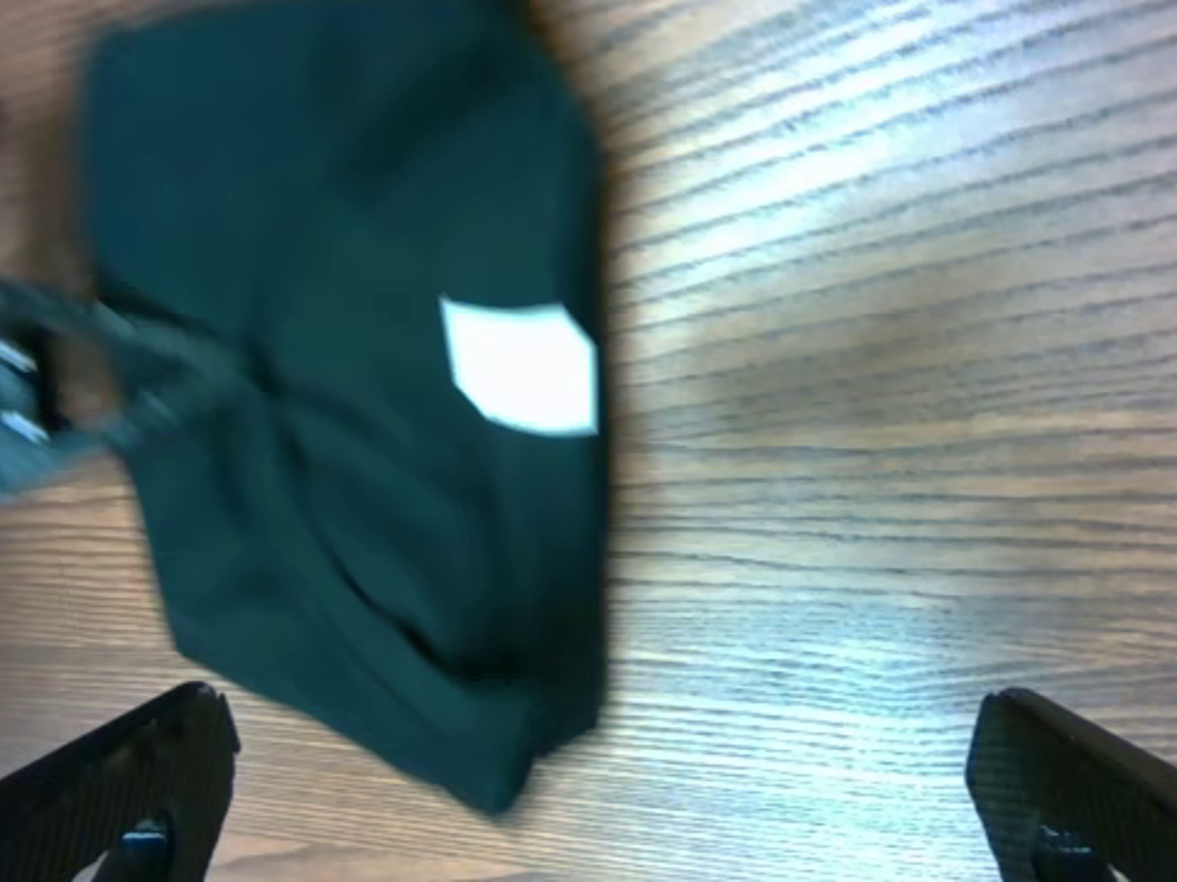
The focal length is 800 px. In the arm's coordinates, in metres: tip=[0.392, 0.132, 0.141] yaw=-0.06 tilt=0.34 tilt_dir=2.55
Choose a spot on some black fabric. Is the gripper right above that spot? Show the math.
Black fabric: pixel (344, 150)
Going straight down, the gripper lands at: (752, 432)
Error right in the picture ≈ -0.131 m
Error up in the picture ≈ 0.081 m
Picture right, in the arm's axes = (cos(yaw), sin(yaw)) = (cos(-0.06), sin(-0.06)) = (0.998, -0.060)
Picture up, in the arm's axes = (-sin(yaw), cos(yaw)) = (0.060, 0.998)
Move = error right × picture right + error up × picture up = -0.131 × (0.998, -0.060) + 0.081 × (0.060, 0.998) = (-0.126, 0.089) m
Goal = tip + move = (0.392, 0.132) + (-0.126, 0.089) = (0.266, 0.221) m
Length of the move = √((-0.126)² + 0.089²) = 0.154 m
Lined up (within 0.02 m)? 0.154 ≥ 0.02, so no
